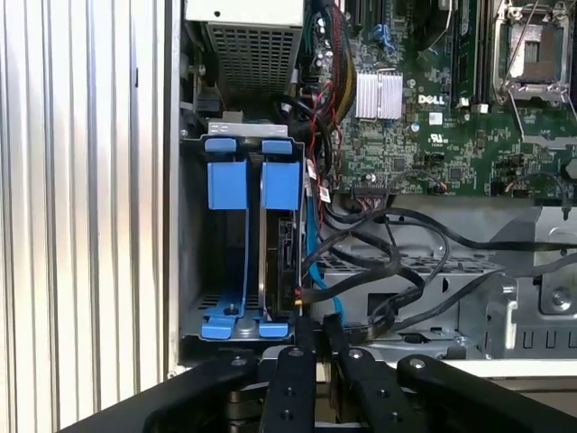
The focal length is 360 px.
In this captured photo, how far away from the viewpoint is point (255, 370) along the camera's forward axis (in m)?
0.11

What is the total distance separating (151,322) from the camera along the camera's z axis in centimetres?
34.6

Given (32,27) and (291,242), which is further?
(32,27)

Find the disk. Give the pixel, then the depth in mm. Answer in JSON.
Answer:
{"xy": [279, 244], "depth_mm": 208}

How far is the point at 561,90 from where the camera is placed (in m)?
0.35

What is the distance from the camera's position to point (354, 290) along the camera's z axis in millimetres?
267

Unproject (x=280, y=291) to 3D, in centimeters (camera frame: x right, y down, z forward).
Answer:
(-0.4, 4.1, 20.9)

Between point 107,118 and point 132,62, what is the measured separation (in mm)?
59

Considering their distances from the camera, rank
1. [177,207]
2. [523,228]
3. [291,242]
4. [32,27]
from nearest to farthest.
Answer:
[177,207] → [291,242] → [523,228] → [32,27]

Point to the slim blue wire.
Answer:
(312, 244)

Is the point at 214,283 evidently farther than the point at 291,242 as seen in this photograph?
Yes

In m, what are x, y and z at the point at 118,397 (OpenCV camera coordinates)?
(-0.165, 0.172, 0.345)

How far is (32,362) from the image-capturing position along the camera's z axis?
13.19 inches

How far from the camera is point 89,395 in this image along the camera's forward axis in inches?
13.46

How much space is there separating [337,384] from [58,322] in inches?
12.94

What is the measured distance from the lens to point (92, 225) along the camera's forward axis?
1.106 feet

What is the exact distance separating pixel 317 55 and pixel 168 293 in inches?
9.98

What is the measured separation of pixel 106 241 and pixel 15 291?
95 mm

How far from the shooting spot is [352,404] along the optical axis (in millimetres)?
96
